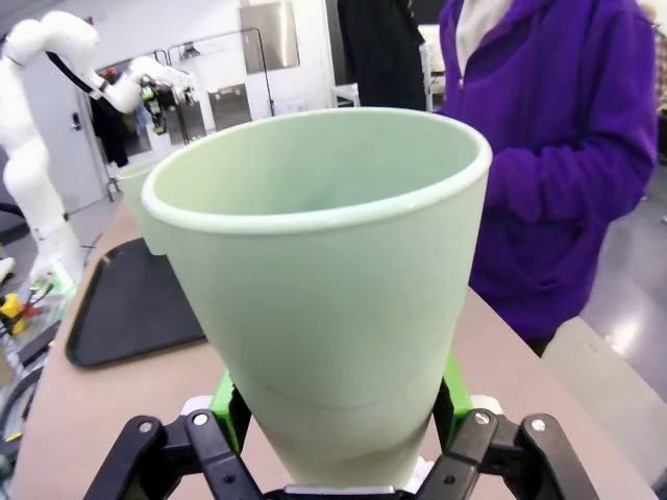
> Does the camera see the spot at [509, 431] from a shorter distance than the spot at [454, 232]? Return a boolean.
False
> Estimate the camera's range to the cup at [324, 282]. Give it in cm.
The cup at [324, 282] sits about 6.0 cm away.
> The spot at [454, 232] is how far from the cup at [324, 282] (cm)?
The distance is about 2.5 cm.
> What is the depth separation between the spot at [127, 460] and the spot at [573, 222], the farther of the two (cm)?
Looks like 39.3 cm.
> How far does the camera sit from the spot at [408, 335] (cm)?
That's 7.4 cm.
